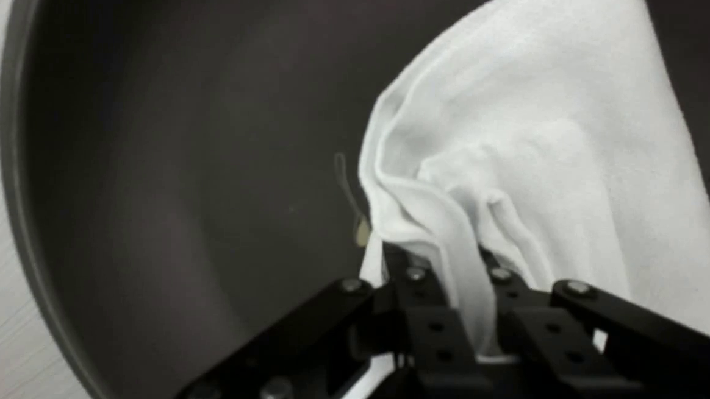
<question>How much distance lies between point column 42, row 180 and point column 307, row 14, point to point?
a. 11cm
b. 23cm</question>
<answer>a. 11cm</answer>
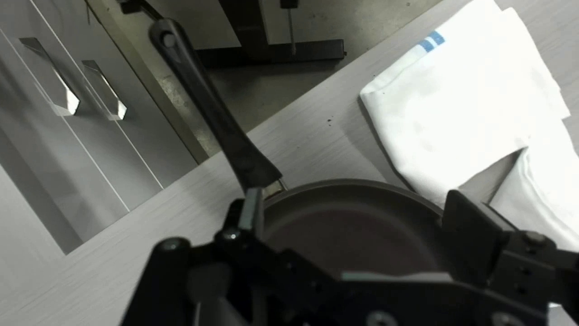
<question>How much distance lies between point column 67, row 70 and point column 373, row 120, point to point?
a. 127cm
b. 222cm
c. 72cm</question>
<answer>c. 72cm</answer>
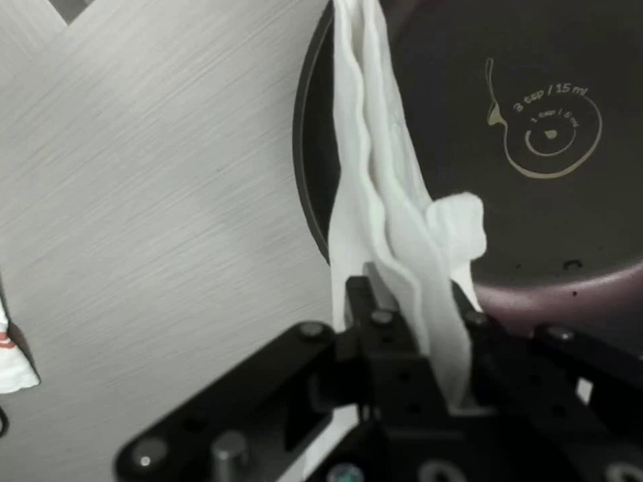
<question>How much distance lies between point column 274, row 426 and point column 566, row 201, point to point?
a. 232cm
b. 60cm
c. 31cm
d. 118cm</question>
<answer>c. 31cm</answer>
